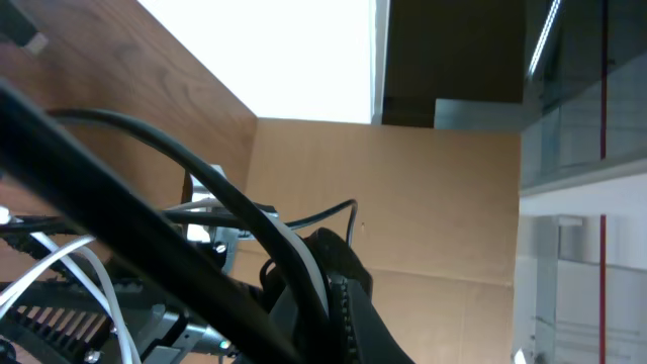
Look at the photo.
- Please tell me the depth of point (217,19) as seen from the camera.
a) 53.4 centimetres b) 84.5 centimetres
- a)
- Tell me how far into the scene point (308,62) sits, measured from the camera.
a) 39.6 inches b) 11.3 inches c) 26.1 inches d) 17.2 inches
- c)
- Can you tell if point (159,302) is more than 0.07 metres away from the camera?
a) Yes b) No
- a)
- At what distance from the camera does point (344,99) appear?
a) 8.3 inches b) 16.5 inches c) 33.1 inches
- c)
